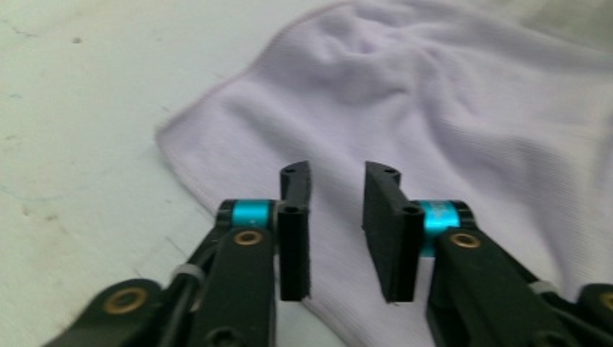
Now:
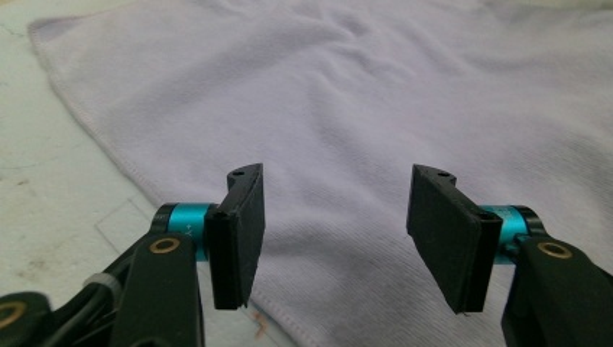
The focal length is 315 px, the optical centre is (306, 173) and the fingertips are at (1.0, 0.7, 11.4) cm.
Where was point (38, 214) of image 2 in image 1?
[72, 256]
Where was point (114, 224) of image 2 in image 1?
[156, 268]
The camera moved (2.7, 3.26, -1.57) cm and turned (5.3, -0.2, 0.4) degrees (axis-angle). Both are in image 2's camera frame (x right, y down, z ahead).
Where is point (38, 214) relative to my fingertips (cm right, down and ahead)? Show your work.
Match in image 1: (72, 256)
Lens distortion: small
Without the rotation = (72, 256) rotated by (-5.3, 0.2, -0.4) degrees = (68, 289)
Parallax in y = 289 - 214 = 75 px
Pixels from centre = 289 - 173 = 116 px
Depth = (focal length * move down - pixels from centre * move ahead) / parallax = (315 * 3.26 - 116 * (-1.57)) / 75 = (1026.9 - (-182.12)) / 75 = 1209.02 / 75 = 16.1 cm
Right of the camera ≈ -13.9 cm
Down from the camera ≈ 2.1 cm
From the fingertips = (right, down, depth) - fingertips = (-13.9, 2.1, 16.1) - (1.0, 0.7, 11.4) = (-14.9, 1.4, 4.7) cm
Is that point where the fingertips would close? no
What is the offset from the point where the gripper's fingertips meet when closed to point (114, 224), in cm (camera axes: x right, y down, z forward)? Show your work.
Match in image 1: (156, 268)
Lens distortion: small
Without the rotation = (156, 268) rotated by (-5.3, 0.2, -0.4) degrees = (153, 302)
Parallax in y = 302 - 224 = 78 px
Pixels from centre = 302 - 173 = 129 px
Depth = (focal length * move down - pixels from centre * move ahead) / parallax = (315 * 3.26 - 129 * (-1.57)) / 78 = (1026.9 - (-202.53)) / 78 = 1229.43 / 78 = 15.8 cm
Right of the camera = (x - centre x) * depth / focal length = (114 - 306) * 15.8 / 315 = -9.6 cm
Down from the camera = (y - centre y) * depth / focal length = (224 - 173) * 15.8 / 315 = 2.6 cm
From the fingertips = (right, down, depth) - fingertips = (-9.6, 2.6, 15.8) - (1.0, 0.7, 11.4) = (-10.6, 1.9, 4.4) cm
Is that point where the fingertips would close? no
